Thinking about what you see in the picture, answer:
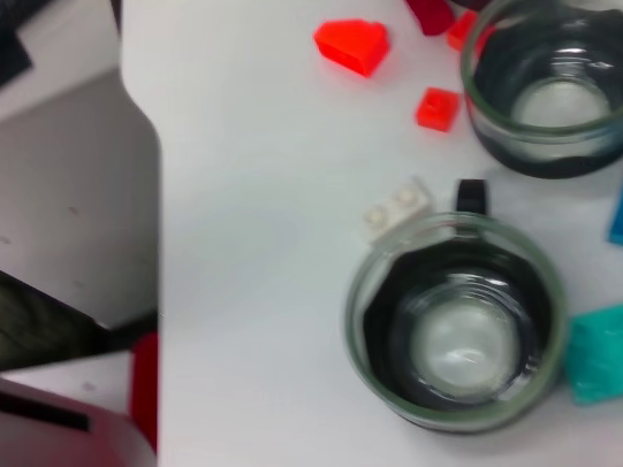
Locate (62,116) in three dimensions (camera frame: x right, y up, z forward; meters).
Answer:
(-0.258, 0.121, 0.737)

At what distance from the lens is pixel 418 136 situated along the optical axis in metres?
0.328

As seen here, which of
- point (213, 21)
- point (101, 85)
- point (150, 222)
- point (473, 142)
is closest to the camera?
point (473, 142)

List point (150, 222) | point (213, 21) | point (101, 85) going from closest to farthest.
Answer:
point (213, 21), point (101, 85), point (150, 222)

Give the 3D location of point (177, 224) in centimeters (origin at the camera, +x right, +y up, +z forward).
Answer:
(-6.7, 0.4, 35.2)

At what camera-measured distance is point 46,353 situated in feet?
3.592

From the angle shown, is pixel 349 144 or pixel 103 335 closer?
pixel 349 144

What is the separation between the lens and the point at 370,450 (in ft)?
0.917

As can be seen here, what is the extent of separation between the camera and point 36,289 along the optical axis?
1.130 meters

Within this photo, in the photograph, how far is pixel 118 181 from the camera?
0.863m

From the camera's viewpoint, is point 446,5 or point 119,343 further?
point 119,343

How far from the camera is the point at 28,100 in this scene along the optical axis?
0.682 m

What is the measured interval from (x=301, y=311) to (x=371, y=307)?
5.1 cm

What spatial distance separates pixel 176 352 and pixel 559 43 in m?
0.220

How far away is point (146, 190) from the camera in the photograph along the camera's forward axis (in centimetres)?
89.2

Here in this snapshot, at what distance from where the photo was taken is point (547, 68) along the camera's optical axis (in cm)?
31.2

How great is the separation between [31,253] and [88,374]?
0.595 feet

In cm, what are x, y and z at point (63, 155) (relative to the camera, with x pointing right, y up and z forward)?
(-27.7, 8.7, 79.6)

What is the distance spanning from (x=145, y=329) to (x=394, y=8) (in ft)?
3.009

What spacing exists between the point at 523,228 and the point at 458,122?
6.2 cm

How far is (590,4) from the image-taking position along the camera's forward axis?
290 mm

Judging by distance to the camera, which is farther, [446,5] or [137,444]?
[137,444]

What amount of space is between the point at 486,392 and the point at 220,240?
0.144 meters
